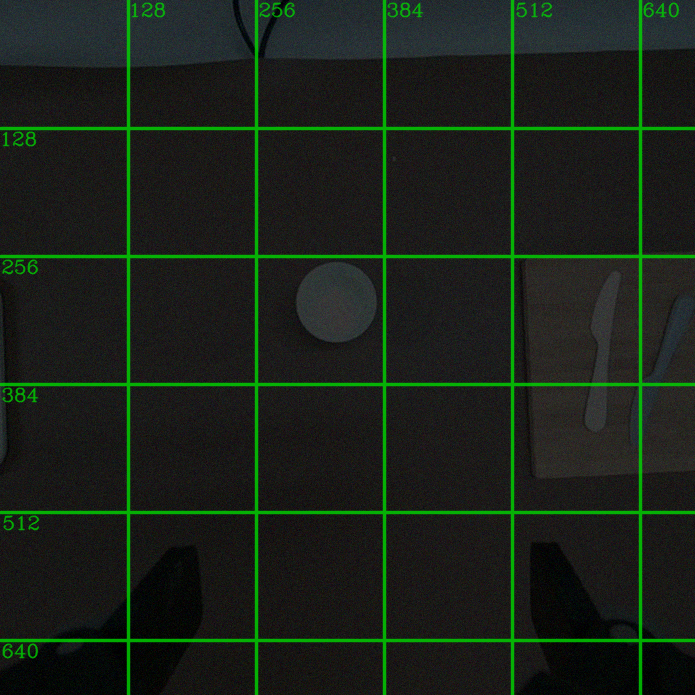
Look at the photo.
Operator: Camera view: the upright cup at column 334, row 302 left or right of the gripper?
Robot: left
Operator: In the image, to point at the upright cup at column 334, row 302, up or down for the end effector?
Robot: up
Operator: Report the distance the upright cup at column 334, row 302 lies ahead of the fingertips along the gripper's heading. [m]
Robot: around 0.403 m
